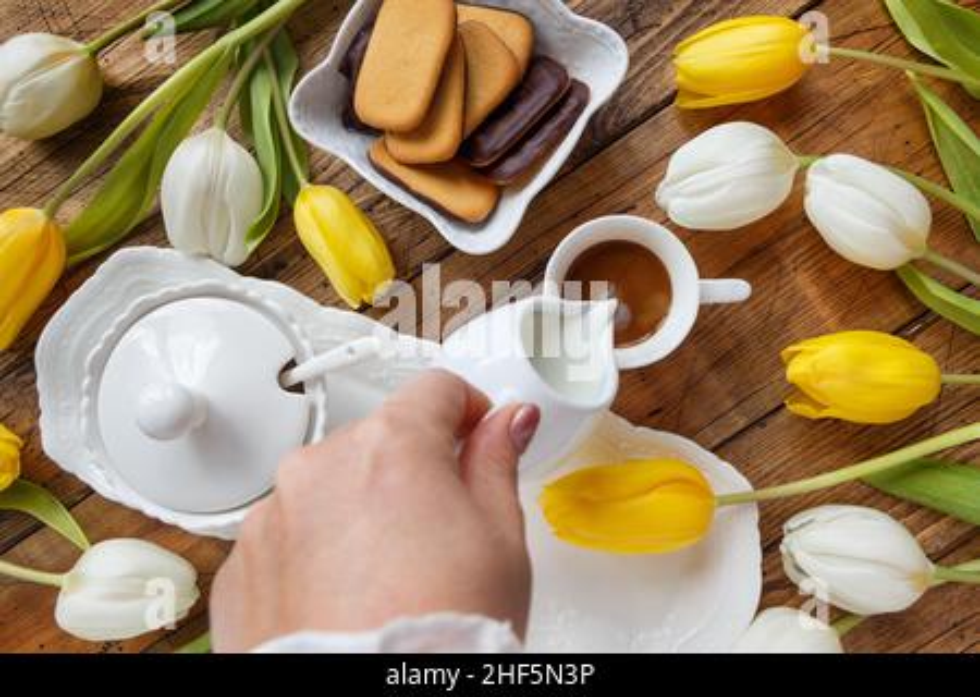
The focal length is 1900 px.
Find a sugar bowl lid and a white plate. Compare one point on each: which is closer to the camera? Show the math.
Sugar bowl lid: at (199, 397), depth ≈ 73.6 cm
White plate: at (645, 582), depth ≈ 82.6 cm
Depths: 73.6 < 82.6
Answer: sugar bowl lid
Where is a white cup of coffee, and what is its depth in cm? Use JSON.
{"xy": [639, 284], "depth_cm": 81.4}
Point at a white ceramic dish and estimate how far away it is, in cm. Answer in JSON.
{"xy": [170, 279], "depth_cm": 83.7}
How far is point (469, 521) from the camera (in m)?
0.67
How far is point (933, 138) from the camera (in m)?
0.83
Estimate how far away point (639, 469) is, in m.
0.80
